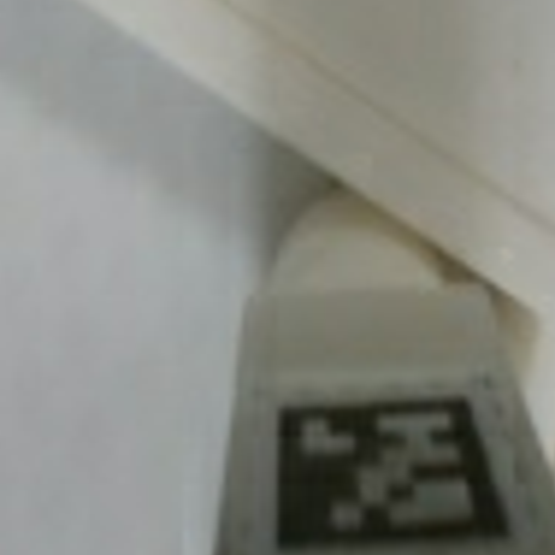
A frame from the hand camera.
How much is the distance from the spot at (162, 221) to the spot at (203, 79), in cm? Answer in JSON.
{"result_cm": 3.0}
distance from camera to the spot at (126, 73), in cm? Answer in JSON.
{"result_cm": 15.0}
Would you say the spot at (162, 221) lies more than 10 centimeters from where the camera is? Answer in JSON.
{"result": true}
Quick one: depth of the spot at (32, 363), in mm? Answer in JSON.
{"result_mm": 156}
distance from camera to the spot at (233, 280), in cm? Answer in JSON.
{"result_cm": 15.3}
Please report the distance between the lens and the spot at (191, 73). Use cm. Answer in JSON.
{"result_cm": 12.6}
